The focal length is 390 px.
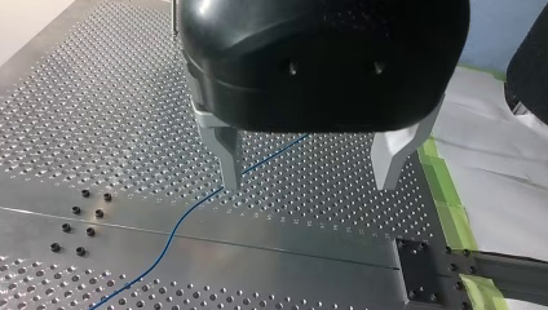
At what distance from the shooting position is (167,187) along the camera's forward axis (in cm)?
57.9

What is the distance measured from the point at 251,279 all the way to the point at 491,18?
1182 mm

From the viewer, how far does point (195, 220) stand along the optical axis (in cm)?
54.6

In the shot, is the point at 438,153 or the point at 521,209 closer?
the point at 521,209

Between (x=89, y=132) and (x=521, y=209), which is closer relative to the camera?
(x=89, y=132)

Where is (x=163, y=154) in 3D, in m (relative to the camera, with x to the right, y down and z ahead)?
(-0.183, -0.021, 0.626)

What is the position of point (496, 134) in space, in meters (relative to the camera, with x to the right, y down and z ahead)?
(0.490, -0.072, 0.884)

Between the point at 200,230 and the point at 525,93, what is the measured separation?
2.919ft

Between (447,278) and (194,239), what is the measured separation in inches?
13.99

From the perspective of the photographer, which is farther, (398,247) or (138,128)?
(138,128)

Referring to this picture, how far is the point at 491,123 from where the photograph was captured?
3.029 feet

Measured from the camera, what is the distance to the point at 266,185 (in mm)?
619

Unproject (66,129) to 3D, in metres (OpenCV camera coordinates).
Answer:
(-0.336, -0.059, 0.627)

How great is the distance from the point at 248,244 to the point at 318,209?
129 millimetres

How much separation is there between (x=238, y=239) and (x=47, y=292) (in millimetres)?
229

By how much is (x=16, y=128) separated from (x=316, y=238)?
490 mm

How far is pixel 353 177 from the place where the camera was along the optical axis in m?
0.67

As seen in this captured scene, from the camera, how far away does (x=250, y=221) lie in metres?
0.56

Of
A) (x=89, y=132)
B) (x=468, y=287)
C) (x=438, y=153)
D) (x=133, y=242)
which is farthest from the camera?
(x=438, y=153)

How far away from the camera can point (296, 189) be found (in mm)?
625

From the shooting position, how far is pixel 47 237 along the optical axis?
48.6cm

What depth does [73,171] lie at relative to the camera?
56.9 centimetres

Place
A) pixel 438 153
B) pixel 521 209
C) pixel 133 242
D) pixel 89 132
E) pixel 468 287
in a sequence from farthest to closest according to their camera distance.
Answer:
pixel 438 153, pixel 521 209, pixel 89 132, pixel 468 287, pixel 133 242
